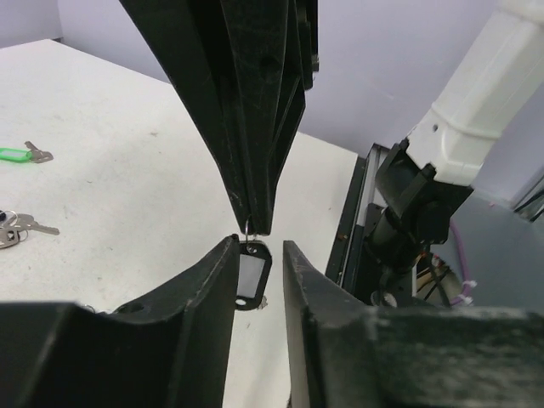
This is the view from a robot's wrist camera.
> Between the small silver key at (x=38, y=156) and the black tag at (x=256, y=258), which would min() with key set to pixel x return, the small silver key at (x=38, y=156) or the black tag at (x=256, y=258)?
the small silver key
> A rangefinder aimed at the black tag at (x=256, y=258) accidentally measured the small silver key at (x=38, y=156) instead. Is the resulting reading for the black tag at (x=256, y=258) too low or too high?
too high
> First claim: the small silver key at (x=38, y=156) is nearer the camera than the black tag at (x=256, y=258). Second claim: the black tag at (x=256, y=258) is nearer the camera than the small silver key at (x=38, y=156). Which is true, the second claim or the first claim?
the second claim
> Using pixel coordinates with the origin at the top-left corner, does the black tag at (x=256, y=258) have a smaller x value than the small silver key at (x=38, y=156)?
no
